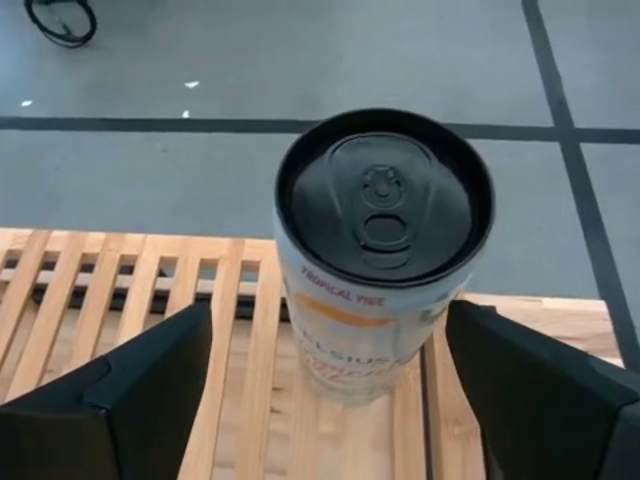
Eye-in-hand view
At what distance from the camera does the black-topped canned beverage at column 384, row 254 appear? No need to be exact. Reply in plain English.
The estimated depth of the black-topped canned beverage at column 384, row 254 from the camera is 4in.
At what distance from the camera does the can at column 324, row 350 appear? No need to be exact. Reply in plain English.
The estimated depth of the can at column 324, row 350 from the camera is 5in.
At what distance from the camera does the point at column 139, row 280 appear? No need to be exact. Reply in plain English.
The estimated depth of the point at column 139, row 280 from the camera is 11in.
At what distance from the camera does the point at column 362, row 214 appear? No need to be exact. Reply in plain English.
The estimated depth of the point at column 362, row 214 from the camera is 4in.
At what distance from the camera does the point at column 202, row 160 appear? No need to be exact. Reply in plain English.
The estimated depth of the point at column 202, row 160 from the camera is 65in.
At what distance from the camera does the point at column 384, row 24 appear? No need to be exact. Reply in plain English.
The estimated depth of the point at column 384, row 24 from the camera is 81in.
Quick one: the point at column 374, row 30 nearer the lens than the point at column 534, row 332? Write 1 for yes and 0 for no.
0
